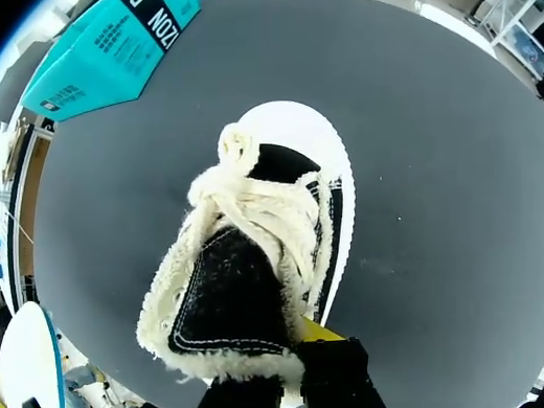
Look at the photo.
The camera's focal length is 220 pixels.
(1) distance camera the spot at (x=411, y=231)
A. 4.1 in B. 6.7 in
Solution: B
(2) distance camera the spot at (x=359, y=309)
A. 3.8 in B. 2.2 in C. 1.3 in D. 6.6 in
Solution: D
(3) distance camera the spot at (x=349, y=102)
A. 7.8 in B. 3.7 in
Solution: A
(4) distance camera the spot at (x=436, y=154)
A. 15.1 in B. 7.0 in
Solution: B
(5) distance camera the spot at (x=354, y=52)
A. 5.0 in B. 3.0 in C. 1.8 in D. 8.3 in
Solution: D
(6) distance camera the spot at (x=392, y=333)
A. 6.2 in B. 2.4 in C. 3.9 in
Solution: A
